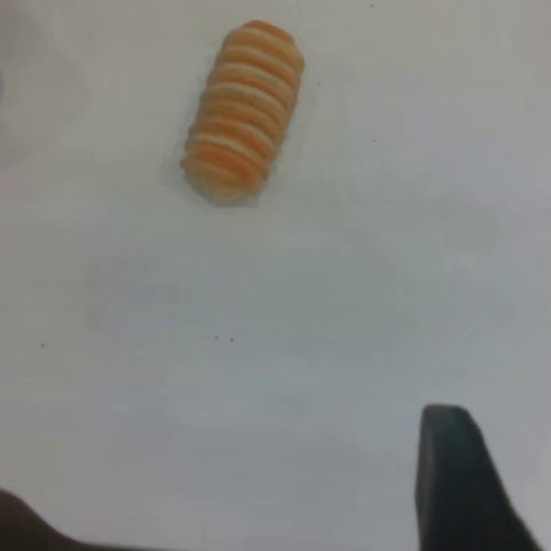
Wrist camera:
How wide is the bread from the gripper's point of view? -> The true width of the bread is 6.0 centimeters.
